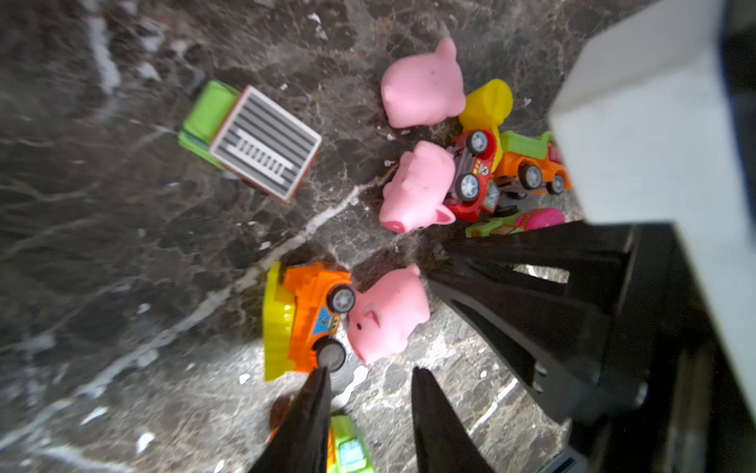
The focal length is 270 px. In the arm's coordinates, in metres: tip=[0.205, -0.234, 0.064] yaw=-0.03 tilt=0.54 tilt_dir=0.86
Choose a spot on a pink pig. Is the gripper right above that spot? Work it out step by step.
Pink pig: pixel (387, 312)
Spot straight below the gripper: (348, 341)
Gap right in the image ≈ 0.017 m
Gap up in the image ≈ 0.013 m
Image right, in the arm's axes = (cos(yaw), sin(yaw)) = (cos(-0.03), sin(-0.03)) = (1.000, -0.030)
Image up, in the arm's axes = (-sin(yaw), cos(yaw)) = (0.030, 1.000)
Move = gap right × image right + gap up × image up = 0.017 × (1.000, -0.030) + 0.013 × (0.030, 1.000) = (0.017, 0.012) m
Target = tip + move = (0.205, -0.234) + (0.017, 0.012) = (0.222, -0.222) m
Length of the move = √(0.017² + 0.012²) = 0.021 m
Lined up (within 0.02 m)? 0.021 ≥ 0.02, so no
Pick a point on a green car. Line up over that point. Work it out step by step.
Green car: pixel (219, 97)
Spot straight below the gripper: (348, 341)
Gap right in the image ≈ -0.049 m
Gap up in the image ≈ 0.094 m
Image right, in the arm's axes = (cos(yaw), sin(yaw)) = (cos(-0.03), sin(-0.03)) = (1.000, -0.030)
Image up, in the arm's axes = (-sin(yaw), cos(yaw)) = (0.030, 1.000)
Move = gap right × image right + gap up × image up = -0.049 × (1.000, -0.030) + 0.094 × (0.030, 1.000) = (-0.046, 0.095) m
Target = tip + move = (0.205, -0.234) + (-0.046, 0.095) = (0.159, -0.139) m
Length of the move = √((-0.046)² + 0.095²) = 0.106 m
Already lined up (within 0.02 m)? 0.106 ≥ 0.02, so no
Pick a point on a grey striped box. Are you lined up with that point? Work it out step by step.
Grey striped box: pixel (264, 145)
Spot straight below the gripper: (348, 341)
Gap right in the image ≈ -0.034 m
Gap up in the image ≈ 0.078 m
Image right, in the arm's axes = (cos(yaw), sin(yaw)) = (cos(-0.03), sin(-0.03)) = (1.000, -0.030)
Image up, in the arm's axes = (-sin(yaw), cos(yaw)) = (0.030, 1.000)
Move = gap right × image right + gap up × image up = -0.034 × (1.000, -0.030) + 0.078 × (0.030, 1.000) = (-0.032, 0.079) m
Target = tip + move = (0.205, -0.234) + (-0.032, 0.079) = (0.173, -0.155) m
Length of the move = √((-0.032)² + 0.079²) = 0.085 m
Lined up (within 0.02 m)? 0.085 ≥ 0.02, so no
